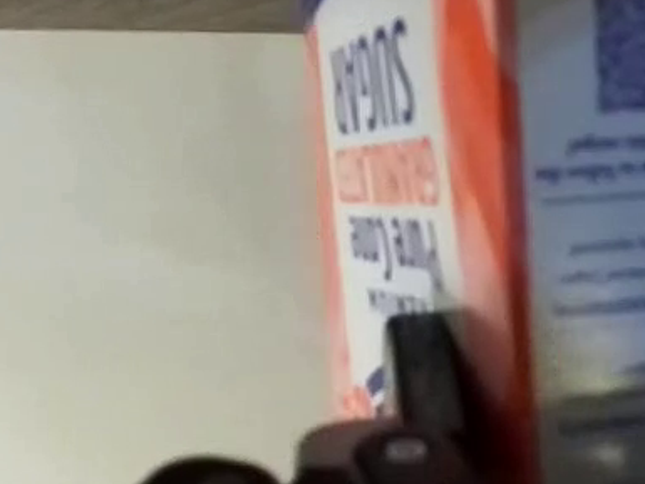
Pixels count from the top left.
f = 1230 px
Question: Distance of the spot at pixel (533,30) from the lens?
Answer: Close to 13.1 cm.

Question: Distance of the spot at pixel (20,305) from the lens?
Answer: Close to 113.0 cm.

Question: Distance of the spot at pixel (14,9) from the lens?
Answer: Close to 37.5 cm.

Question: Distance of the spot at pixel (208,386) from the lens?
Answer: Close to 91.1 cm.

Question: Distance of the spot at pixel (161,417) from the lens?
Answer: Close to 96.9 cm.

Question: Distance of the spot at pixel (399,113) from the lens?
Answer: Close to 16.1 cm.

